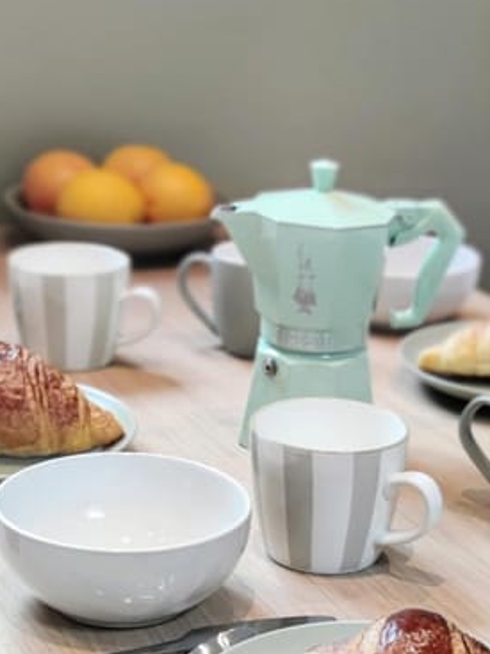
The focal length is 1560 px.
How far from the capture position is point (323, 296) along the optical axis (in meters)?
1.21

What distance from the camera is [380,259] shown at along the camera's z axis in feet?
4.00

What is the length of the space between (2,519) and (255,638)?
0.59 ft

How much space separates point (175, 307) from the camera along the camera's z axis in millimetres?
1672

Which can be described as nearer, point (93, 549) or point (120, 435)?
point (93, 549)

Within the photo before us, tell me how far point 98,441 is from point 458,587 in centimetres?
31

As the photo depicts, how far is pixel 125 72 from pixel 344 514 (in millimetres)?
1097

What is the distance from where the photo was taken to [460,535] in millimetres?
1121

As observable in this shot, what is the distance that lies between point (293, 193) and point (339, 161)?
3.12 ft

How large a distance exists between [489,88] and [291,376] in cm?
114

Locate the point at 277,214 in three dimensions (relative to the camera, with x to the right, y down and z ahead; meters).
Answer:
(0.02, -0.09, 1.20)

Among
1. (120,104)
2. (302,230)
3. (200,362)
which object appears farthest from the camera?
(120,104)

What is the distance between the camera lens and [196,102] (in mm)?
2062

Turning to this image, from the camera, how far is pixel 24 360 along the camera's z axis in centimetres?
118

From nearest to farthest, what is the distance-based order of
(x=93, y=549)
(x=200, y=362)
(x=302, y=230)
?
(x=93, y=549), (x=302, y=230), (x=200, y=362)

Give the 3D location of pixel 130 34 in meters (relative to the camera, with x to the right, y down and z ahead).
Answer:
(-0.14, -0.37, 1.99)

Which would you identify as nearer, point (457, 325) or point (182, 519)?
point (182, 519)

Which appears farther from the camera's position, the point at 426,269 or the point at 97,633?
the point at 426,269

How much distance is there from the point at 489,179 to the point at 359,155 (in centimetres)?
24

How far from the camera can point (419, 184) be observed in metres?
2.27

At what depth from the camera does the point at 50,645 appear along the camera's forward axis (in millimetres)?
940

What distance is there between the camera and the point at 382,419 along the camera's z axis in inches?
44.2

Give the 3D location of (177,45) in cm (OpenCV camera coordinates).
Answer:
(-9, -36, 202)
